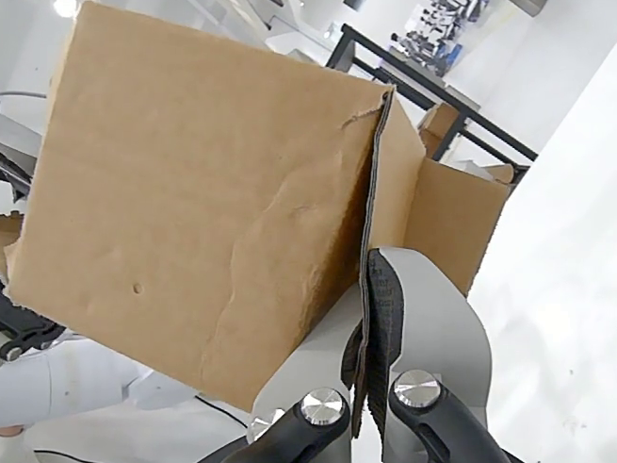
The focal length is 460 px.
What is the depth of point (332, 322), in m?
0.113
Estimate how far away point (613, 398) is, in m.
0.260
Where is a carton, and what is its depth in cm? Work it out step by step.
Location: (202, 196)
Opposite edges: (157, 369), (302, 63)
Size in pixels = √((302 - 157)² + (369 - 63)²) = 339 px
Actual size ≈ 8.4 cm
Distance from the camera = focal length × actual size / size in pixels = 460 × 8.4 / 339 = 11.4 cm
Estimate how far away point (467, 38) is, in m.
4.891
